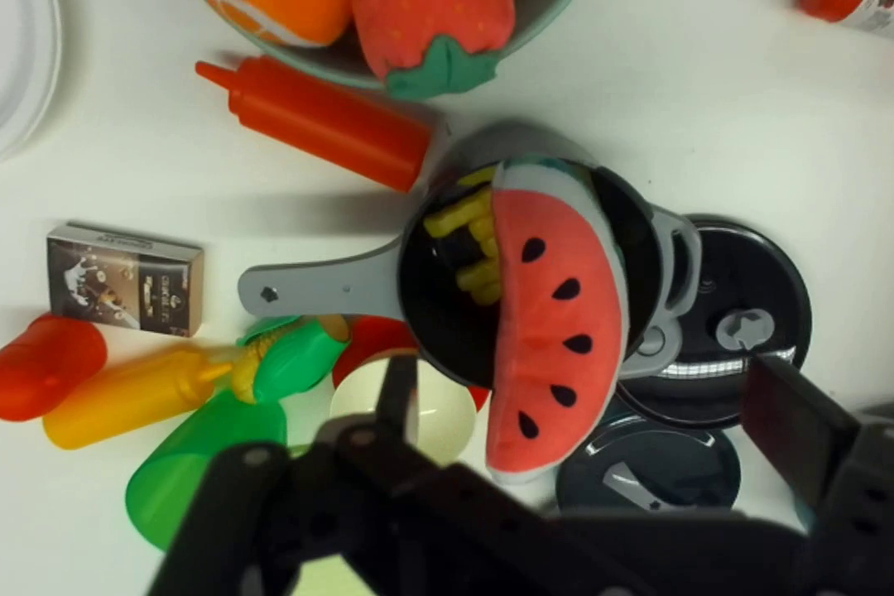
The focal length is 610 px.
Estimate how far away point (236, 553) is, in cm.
8.6
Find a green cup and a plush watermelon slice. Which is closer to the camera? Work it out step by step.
Green cup: at (228, 423), depth ≈ 33.2 cm
Plush watermelon slice: at (563, 307), depth ≈ 21.3 cm
Comparison: 21.3 < 33.2
Answer: plush watermelon slice
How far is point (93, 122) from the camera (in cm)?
31.1
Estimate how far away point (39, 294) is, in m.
0.35
